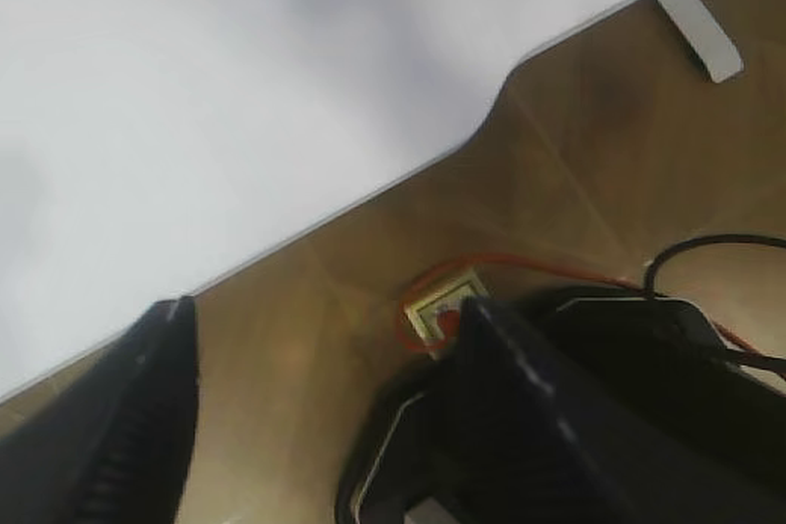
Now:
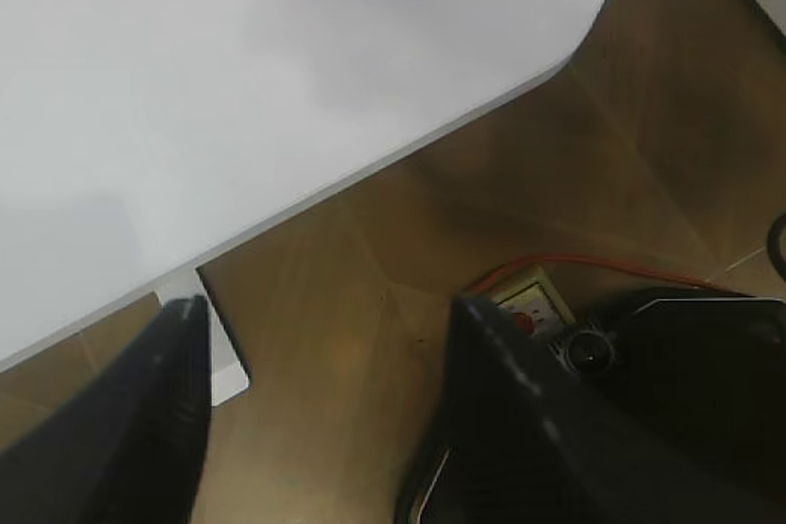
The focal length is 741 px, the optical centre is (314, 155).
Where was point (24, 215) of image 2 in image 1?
[3, 280]
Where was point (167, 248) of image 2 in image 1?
[131, 308]
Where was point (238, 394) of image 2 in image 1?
hidden
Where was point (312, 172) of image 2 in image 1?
[257, 239]
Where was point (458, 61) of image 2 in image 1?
[383, 138]
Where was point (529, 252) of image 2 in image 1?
[461, 254]
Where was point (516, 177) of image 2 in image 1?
[449, 183]
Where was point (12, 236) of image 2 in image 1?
out of view
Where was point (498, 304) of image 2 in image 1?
[432, 303]
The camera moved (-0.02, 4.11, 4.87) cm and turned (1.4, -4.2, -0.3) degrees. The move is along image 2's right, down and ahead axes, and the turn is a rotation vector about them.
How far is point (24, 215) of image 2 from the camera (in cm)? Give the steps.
Same point in image 1: (3, 280)
Lens distortion: small
Without the rotation = (3, 280) rotated by (-1.4, 4.2, 0.3) degrees = (63, 294)
Parallax in y = 294 - 215 = 79 px
Pixels from centre = 294 - 155 = 139 px
Depth = (focal length * move down - pixels from centre * move ahead) / parallax = (741 * 4.11 - 139 * 4.87) / 79 = (3045.51 - 676.93) / 79 = 2368.58 / 79 = 30.0 cm
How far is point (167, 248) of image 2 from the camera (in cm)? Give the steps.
Same point in image 1: (131, 308)
Lens distortion: small
Without the rotation = (131, 308) rotated by (-1.4, 4.2, 0.3) degrees = (186, 324)
Parallax in y = 324 - 248 = 76 px
Pixels from centre = 324 - 155 = 169 px
Depth = (focal length * move down - pixels from centre * move ahead) / parallax = (741 * 4.11 - 169 * 4.87) / 76 = (3045.51 - 823.03) / 76 = 2222.48 / 76 = 29.2 cm
